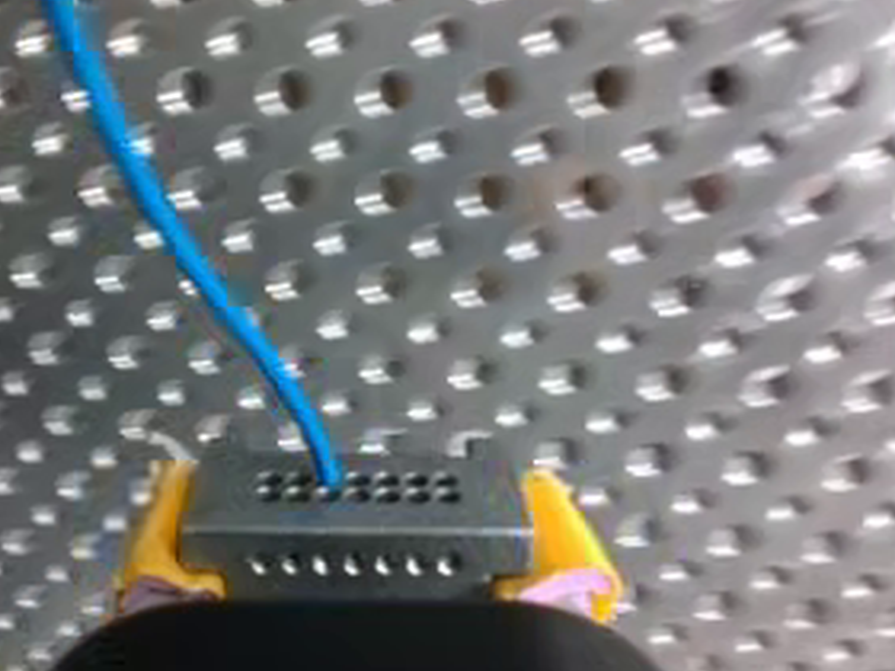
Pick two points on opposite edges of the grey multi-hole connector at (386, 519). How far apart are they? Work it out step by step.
Real span: about 3.7 cm
Endpoints: (183, 519), (525, 519)
Span in pixels = 525 - 183 = 342 px
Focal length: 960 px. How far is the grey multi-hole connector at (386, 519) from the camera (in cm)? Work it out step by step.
Distance from the camera = focal length * real span / span in pixels = 960 * 3.7 / 342 = 10.4 cm
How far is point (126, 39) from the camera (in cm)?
18.5
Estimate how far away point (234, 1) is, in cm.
17.6
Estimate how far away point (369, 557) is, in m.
0.10
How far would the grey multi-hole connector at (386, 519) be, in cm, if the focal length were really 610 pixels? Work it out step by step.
Distance from the camera = focal length * real span / span in pixels = 610 * 3.7 / 342 = 6.6 cm
